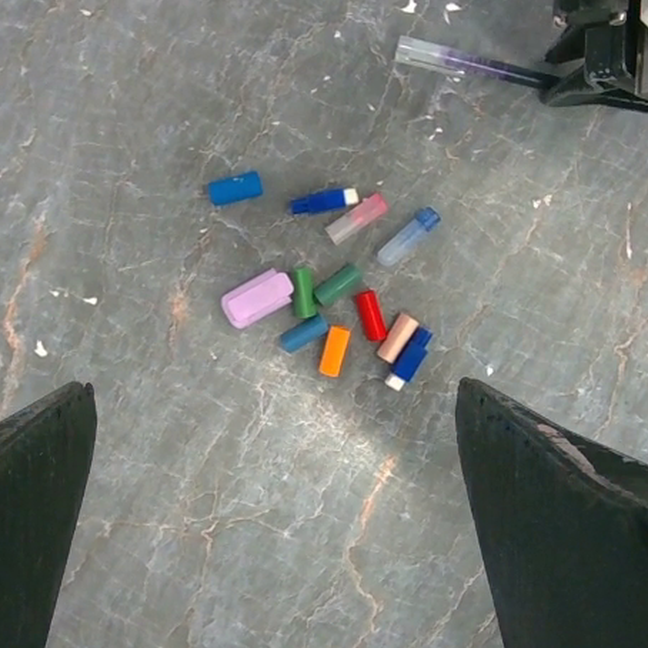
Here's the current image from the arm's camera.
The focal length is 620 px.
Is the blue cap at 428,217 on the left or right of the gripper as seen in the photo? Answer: right
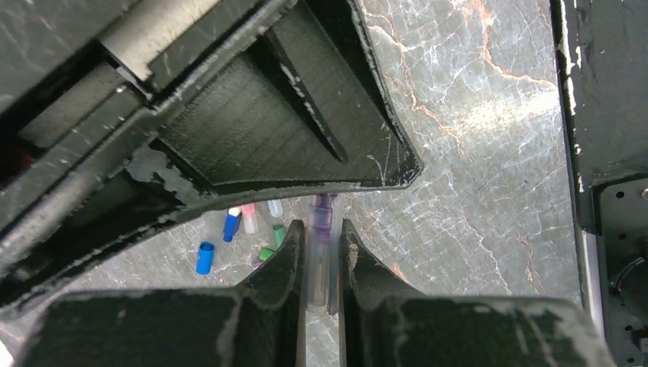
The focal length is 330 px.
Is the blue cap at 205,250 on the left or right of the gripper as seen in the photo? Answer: left
